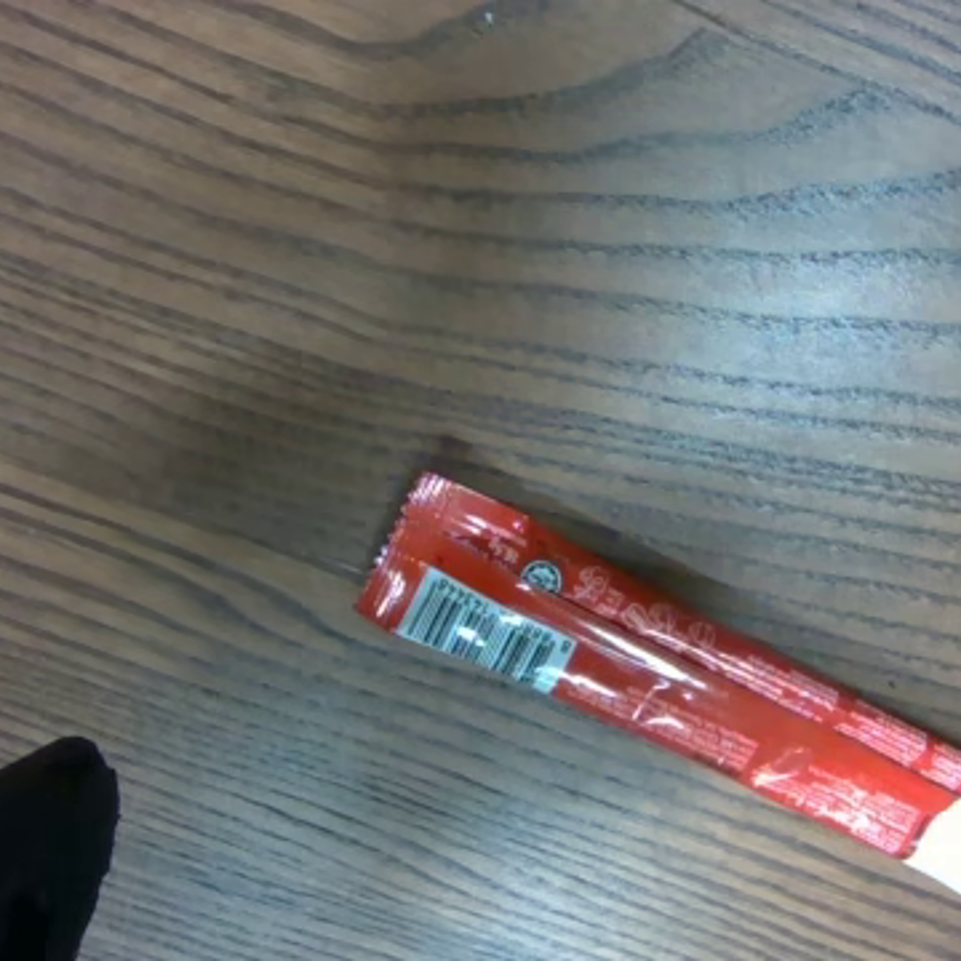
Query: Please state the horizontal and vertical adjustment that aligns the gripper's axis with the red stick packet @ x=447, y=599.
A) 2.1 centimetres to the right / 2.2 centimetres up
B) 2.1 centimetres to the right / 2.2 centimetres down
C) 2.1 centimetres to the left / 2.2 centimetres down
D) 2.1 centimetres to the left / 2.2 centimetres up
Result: C)
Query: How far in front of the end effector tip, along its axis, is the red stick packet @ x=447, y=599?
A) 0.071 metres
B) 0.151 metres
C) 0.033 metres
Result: A)
